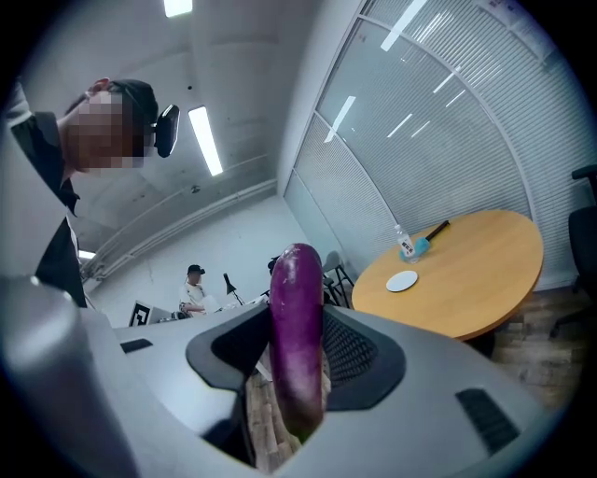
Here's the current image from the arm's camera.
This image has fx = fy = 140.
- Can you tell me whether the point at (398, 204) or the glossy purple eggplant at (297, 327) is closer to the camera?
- The glossy purple eggplant at (297, 327)
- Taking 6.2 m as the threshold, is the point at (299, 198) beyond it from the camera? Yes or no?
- No
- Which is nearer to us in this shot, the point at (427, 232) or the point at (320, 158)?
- The point at (427, 232)
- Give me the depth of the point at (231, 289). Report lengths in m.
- About 1.56 m
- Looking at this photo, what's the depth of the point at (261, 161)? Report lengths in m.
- About 3.11 m
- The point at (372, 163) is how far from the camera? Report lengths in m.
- About 1.15 m
